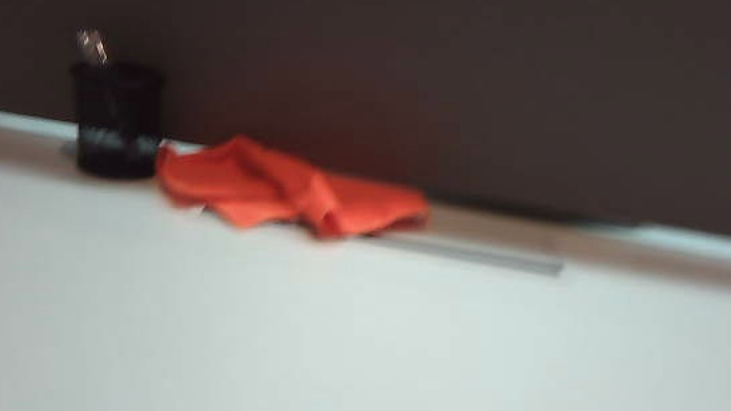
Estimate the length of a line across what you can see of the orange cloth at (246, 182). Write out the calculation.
Actual size: about 25.5 cm
Endpoints: (157, 154), (386, 227)
Size in the image = sqrt((386 - 157)^2 + (227 - 154)^2) = 240 px
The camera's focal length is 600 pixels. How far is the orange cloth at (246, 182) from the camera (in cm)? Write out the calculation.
Distance = focal length * actual size / size in the image = 600 * 25.5 / 240 = 63.8 cm
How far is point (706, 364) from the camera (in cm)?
50.8
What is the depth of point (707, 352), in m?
0.528
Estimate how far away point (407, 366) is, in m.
0.431
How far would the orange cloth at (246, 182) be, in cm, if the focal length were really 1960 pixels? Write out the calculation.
Distance = focal length * actual size / size in the image = 1960 * 25.5 / 240 = 208.2 cm
